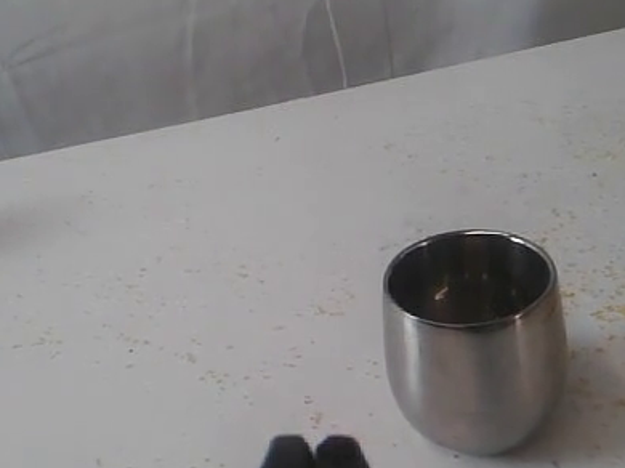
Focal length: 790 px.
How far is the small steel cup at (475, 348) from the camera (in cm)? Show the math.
Physical span ≈ 9.1 cm
Opposite edges: (475, 231), (475, 454)
Span in pixels = 454 - 231 = 223 px
Depth = focal length · physical span / span in pixels = 790 · 9.1 / 223 = 32.2 cm
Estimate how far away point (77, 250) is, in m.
0.543
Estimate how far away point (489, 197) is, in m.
0.501
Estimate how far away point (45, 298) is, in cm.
49.2
